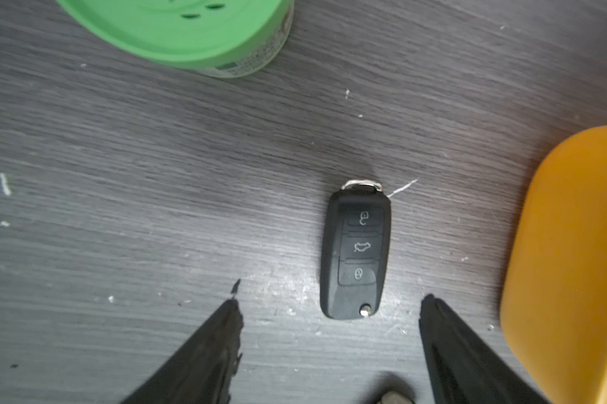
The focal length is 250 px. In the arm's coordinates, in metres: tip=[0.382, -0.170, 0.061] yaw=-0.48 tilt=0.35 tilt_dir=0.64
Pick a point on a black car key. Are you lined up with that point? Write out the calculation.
Black car key: pixel (355, 241)
Going straight down, the gripper lands at: (316, 265)
Gap right in the image ≈ 0.019 m
Gap up in the image ≈ 0.014 m
Image right, in the arm's axes = (cos(yaw), sin(yaw)) = (cos(-0.48), sin(-0.48)) = (0.887, -0.462)
Image up, in the arm's axes = (-sin(yaw), cos(yaw)) = (0.462, 0.887)
Move = gap right × image right + gap up × image up = 0.019 × (0.887, -0.462) + 0.014 × (0.462, 0.887) = (0.023, 0.004) m
Goal = tip + move = (0.382, -0.170) + (0.023, 0.004) = (0.405, -0.166) m
Length of the move = √(0.023² + 0.004²) = 0.023 m
Lined up (within 0.02 m)? 0.023 ≥ 0.02, so no
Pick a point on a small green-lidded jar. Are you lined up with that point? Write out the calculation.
Small green-lidded jar: pixel (195, 12)
Going straight down, the gripper lands at: (316, 265)
Gap right in the image ≈ -0.037 m
Gap up in the image ≈ 0.093 m
Image right, in the arm's axes = (cos(yaw), sin(yaw)) = (cos(-0.48), sin(-0.48)) = (0.887, -0.462)
Image up, in the arm's axes = (-sin(yaw), cos(yaw)) = (0.462, 0.887)
Move = gap right × image right + gap up × image up = -0.037 × (0.887, -0.462) + 0.093 × (0.462, 0.887) = (0.010, 0.100) m
Goal = tip + move = (0.382, -0.170) + (0.010, 0.100) = (0.392, -0.070) m
Length of the move = √(0.010² + 0.100²) = 0.100 m
Lined up (within 0.02 m)? 0.100 ≥ 0.02, so no
